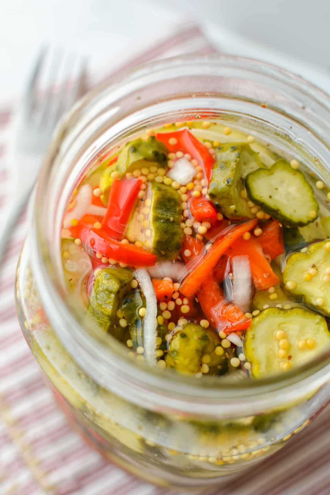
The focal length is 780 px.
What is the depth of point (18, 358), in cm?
28.4
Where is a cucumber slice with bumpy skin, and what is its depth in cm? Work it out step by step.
Location: (232, 178)
Edge pixels: (228, 217), (238, 142)
Span in the image = sqrt((238 - 228)^2 + (217 - 142)^2) = 76 px
Actual span ≈ 2.2 cm
Distance = focal length * actual span / span in the image = 780 * 2.2 / 76 = 22.6 cm
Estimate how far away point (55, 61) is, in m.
0.32
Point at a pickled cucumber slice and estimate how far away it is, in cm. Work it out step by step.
Location: (165, 220)
Edge pixels: (162, 184), (167, 258)
Span in the image = sqrt((167 - 162)^2 + (258 - 184)^2) = 74 px
Actual span ≈ 2.2 cm
Distance = focal length * actual span / span in the image = 780 * 2.2 / 74 = 23.2 cm
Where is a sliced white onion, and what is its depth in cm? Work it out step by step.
Location: (149, 314)
Edge pixels: (145, 268), (152, 362)
Span in the image = sqrt((152 - 145)^2 + (362 - 268)^2) = 94 px
Actual span ≈ 2.7 cm
Distance = focal length * actual span / span in the image = 780 * 2.7 / 94 = 22.4 cm
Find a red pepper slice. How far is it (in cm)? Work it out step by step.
Location: (214, 258)
Edge pixels: (181, 292), (254, 218)
Span in the image = sqrt((254 - 181)^2 + (292 - 218)^2) = 104 px
Actual span ≈ 3.1 cm
Distance = focal length * actual span / span in the image = 780 * 3.1 / 104 = 23.2 cm
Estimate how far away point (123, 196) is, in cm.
24.0
